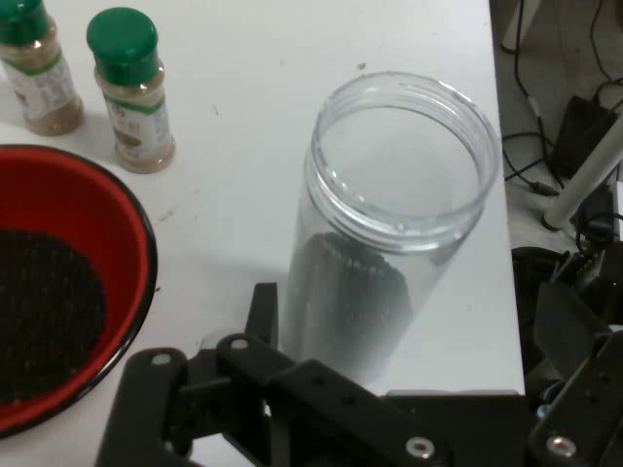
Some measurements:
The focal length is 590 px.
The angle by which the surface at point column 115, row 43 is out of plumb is 83°.
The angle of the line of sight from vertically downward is 31°.
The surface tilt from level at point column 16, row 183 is 71°.
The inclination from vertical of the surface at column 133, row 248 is 24°.
